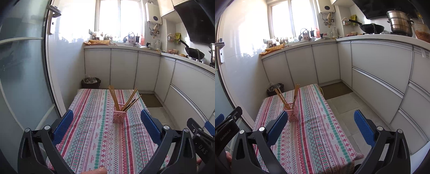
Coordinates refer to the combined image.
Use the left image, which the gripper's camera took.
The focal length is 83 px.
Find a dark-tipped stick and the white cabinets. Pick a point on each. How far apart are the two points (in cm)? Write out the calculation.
Dark-tipped stick: pixel (131, 103), depth ≈ 43.1 cm
White cabinets: pixel (123, 68), depth ≈ 121.8 cm
Offset across the image ≈ 39.4 cm
Depth offset = 121.8 - 43.1 = 78.7 cm
Straight-line distance = √(offset across the image² + depth offset²) = √(39.4² + 78.7²) = 88.0 cm
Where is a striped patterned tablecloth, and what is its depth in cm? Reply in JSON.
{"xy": [99, 133], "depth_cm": 40.1}
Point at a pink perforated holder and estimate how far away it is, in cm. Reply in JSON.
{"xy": [119, 113], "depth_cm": 44.5}
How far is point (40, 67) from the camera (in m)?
0.286
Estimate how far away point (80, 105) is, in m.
0.609
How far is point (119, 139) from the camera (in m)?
0.370
